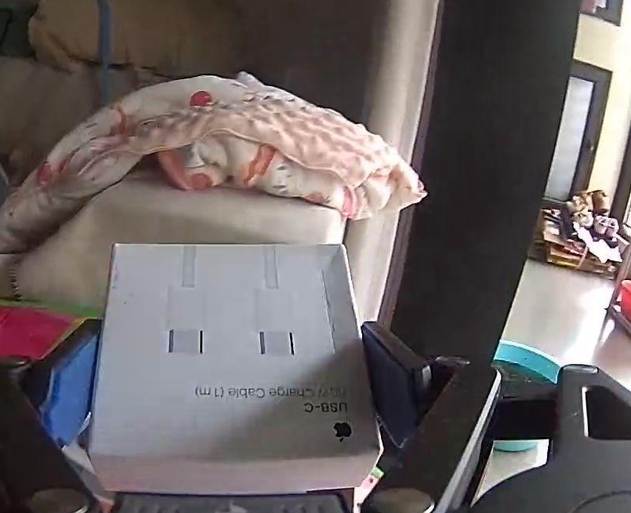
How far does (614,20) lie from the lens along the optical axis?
121.68 inches

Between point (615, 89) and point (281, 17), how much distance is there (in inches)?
112.52

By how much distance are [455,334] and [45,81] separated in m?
1.019

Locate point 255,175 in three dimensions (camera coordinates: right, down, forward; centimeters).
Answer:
(-6.2, -8.3, 59.4)

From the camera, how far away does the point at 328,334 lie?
12.5 cm

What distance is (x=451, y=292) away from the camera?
1.116m

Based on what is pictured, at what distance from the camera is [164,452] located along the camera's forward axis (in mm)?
101

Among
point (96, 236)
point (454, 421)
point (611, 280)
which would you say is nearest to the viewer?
point (454, 421)

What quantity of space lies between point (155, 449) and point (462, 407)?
5.5 centimetres

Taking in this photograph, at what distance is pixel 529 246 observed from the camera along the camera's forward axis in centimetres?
109.3

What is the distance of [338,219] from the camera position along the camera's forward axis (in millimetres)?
639

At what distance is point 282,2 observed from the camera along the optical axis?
125.9 cm

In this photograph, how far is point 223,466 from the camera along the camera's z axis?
0.102 m

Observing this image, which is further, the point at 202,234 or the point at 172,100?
the point at 172,100

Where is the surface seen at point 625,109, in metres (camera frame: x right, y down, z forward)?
(2.013, -0.865, 3.285)

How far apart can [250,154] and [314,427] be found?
0.495 metres

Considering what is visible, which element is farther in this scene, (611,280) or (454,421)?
(611,280)
